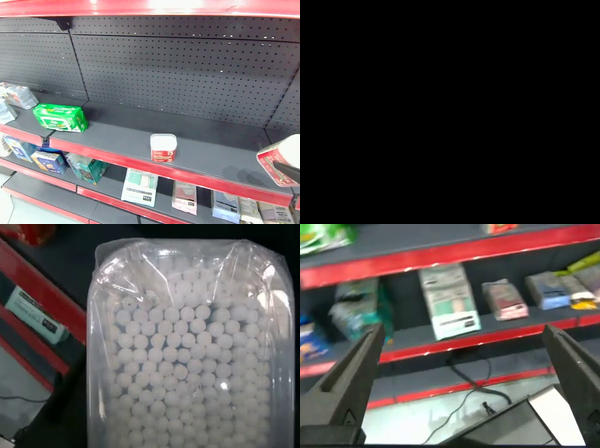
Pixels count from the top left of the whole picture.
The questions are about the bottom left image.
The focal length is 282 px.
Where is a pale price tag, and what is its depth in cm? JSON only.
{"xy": [35, 316], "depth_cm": 74.1}
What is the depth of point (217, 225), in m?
0.360
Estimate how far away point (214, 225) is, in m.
0.360
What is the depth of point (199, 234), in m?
0.366
